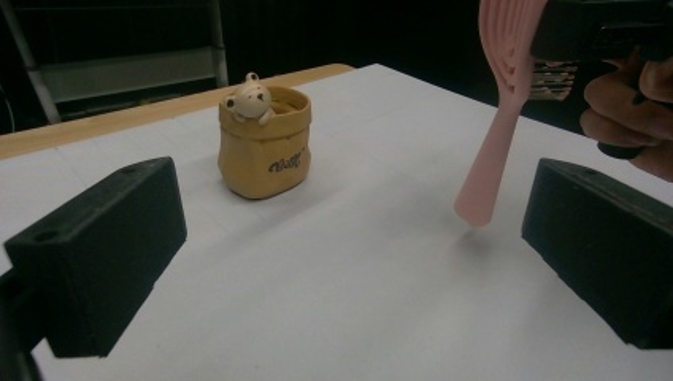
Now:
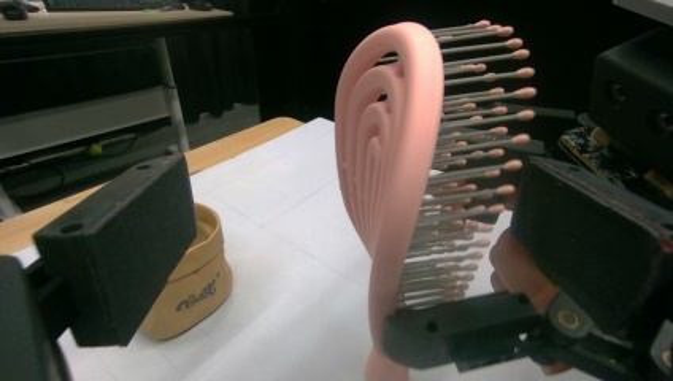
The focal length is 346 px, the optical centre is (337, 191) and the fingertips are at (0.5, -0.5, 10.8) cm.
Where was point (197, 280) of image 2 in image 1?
[288, 146]
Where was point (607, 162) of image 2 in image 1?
out of view
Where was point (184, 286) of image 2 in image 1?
[277, 148]
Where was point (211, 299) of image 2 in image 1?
[295, 171]
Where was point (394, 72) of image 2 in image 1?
out of view
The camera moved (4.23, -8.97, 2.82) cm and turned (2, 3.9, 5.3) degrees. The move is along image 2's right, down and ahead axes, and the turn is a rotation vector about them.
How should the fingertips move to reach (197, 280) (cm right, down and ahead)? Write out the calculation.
Match in image 1: (288, 146)
Lens distortion: small
Without the rotation = (288, 146) rotated by (-2, -3.9, -5.3) degrees = (261, 164)
Shift in y = 164 − 280 = -116 px
Pixels from centre = 164 − 191 = -27 px
Depth = (focal length × move down − pixels from centre × move ahead) ÷ shift = (346 × (-8.97) − (-27) × 2.82) ÷ (-116) = (-3103.62 − (-76.14)) ÷ (-116) = -3027.48 ÷ (-116) = 26.1 cm
Right of the camera = (x − centre x) × depth ÷ focal length = (197 − 337) × 26.1 ÷ 346 = -10.6 cm
Down from the camera = (y − centre y) × depth ÷ focal length = (280 − 191) × 26.1 ÷ 346 = 6.7 cm
From the fingertips = (right, down, depth) − fingertips = (-10.6, 6.7, 26.1) − (0.5, -0.5, 10.8) = (-11.1, 7.2, 15.3) cm
Between the fingers? no
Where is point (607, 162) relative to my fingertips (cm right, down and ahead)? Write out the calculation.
Match in image 1: out of view, so can't triangulate
Depth ≈ 11.2 cm
Right of the camera = (x − centre x) × depth ÷ focal length = (607 − 337) × 11.2 ÷ 346 = 8.7 cm
Down from the camera = (y − centre y) × depth ÷ focal length = (162 − 191) × 11.2 ÷ 346 = -0.9 cm
From the fingertips = (right, down, depth) − fingertips = (8.7, -0.9, 11.2) − (0.5, -0.5, 10.8) = (8.2, -0.4, 0.4) cm
Between the fingers? no
